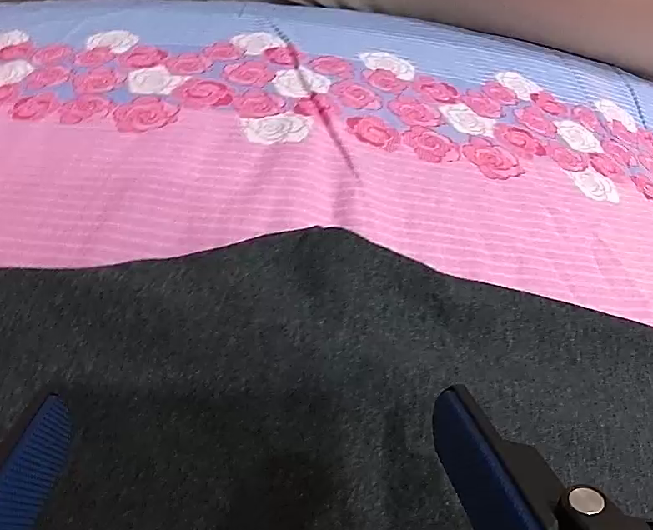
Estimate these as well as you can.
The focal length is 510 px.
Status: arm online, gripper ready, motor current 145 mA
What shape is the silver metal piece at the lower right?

Round

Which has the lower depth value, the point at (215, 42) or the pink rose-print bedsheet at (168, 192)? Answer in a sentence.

The pink rose-print bedsheet at (168, 192) is nearer the lens.

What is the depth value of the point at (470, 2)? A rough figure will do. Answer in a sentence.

The point at (470, 2) sits about 14 inches away.

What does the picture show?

A dark grey cloth lies over a pink and blue sheet printed with roses, with blue and black gripper fingers at the bottom corners.

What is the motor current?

145 mA

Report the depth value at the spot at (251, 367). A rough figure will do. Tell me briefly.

About 6 inches.

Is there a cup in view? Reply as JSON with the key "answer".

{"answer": "no"}

